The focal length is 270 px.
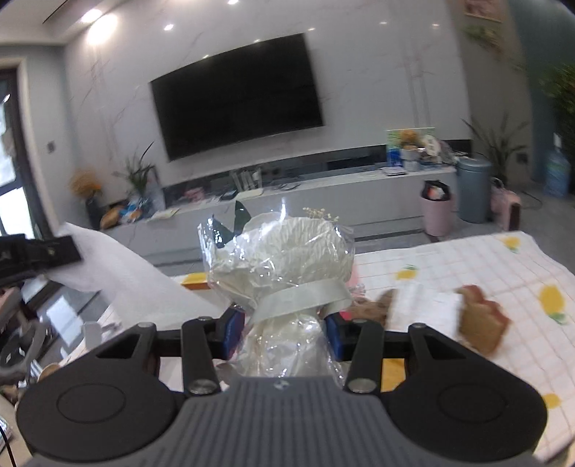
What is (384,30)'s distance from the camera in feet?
4.871

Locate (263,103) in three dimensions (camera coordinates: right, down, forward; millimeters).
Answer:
(-159, -892, 1722)

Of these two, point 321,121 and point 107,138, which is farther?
point 107,138

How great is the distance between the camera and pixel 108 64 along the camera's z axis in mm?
1701

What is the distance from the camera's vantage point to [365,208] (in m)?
1.784

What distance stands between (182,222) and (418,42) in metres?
2.267

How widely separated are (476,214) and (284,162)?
1413mm

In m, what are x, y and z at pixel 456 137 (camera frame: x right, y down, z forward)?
(1.317, -0.762, 1.738)

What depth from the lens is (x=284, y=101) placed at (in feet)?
5.582

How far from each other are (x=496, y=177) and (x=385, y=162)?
92.1 cm

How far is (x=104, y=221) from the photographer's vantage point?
2044 millimetres

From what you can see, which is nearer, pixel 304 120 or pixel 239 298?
pixel 239 298

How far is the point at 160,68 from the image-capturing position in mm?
1723

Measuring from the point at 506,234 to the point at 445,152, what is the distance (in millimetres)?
1401

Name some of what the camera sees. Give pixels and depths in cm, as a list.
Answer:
- brown plush (374, 305): 42.3 cm
- cellophane-wrapped white bouquet (280, 249): 12.4 cm

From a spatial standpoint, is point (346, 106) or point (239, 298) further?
point (346, 106)

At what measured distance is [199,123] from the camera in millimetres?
1812

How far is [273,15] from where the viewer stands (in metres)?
1.519
